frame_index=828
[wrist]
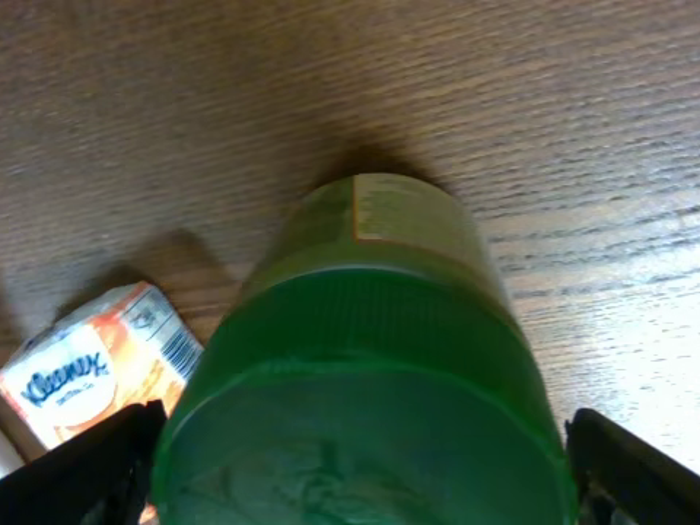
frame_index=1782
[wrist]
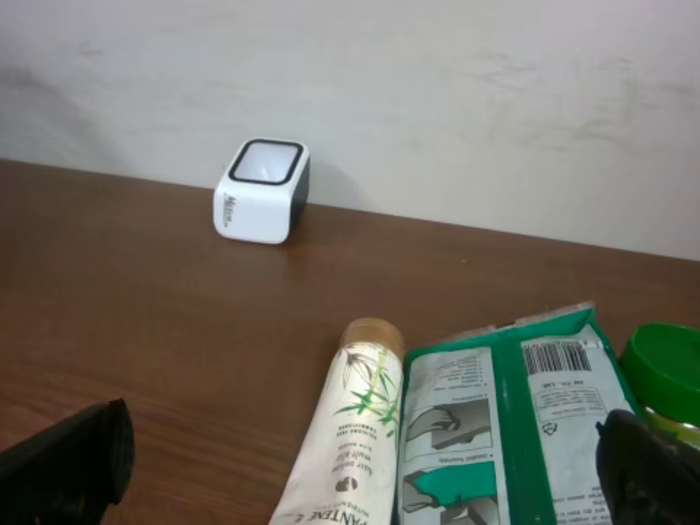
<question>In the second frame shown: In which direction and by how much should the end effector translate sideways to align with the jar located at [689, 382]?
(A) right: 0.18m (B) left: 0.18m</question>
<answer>(A)</answer>
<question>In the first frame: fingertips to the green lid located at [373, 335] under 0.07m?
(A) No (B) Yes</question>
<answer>(B)</answer>
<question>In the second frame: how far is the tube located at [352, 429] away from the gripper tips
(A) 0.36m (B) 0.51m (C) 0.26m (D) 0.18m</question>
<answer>(D)</answer>
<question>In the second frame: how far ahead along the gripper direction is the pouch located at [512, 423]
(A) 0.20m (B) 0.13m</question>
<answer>(B)</answer>
